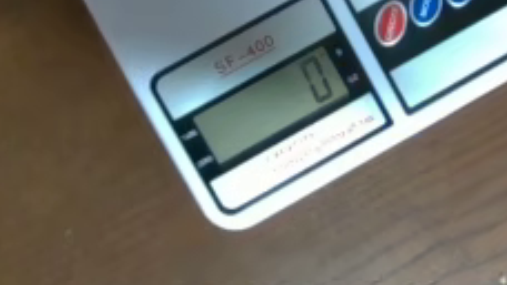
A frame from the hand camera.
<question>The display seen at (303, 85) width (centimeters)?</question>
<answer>About 1.8 centimeters</answer>
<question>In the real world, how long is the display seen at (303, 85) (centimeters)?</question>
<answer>About 5.1 centimeters</answer>
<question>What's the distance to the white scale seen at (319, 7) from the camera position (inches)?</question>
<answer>About 9.9 inches</answer>
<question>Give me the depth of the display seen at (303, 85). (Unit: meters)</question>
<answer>About 0.251 meters</answer>
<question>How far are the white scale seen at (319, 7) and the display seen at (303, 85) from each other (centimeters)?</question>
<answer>About 2.7 centimeters</answer>
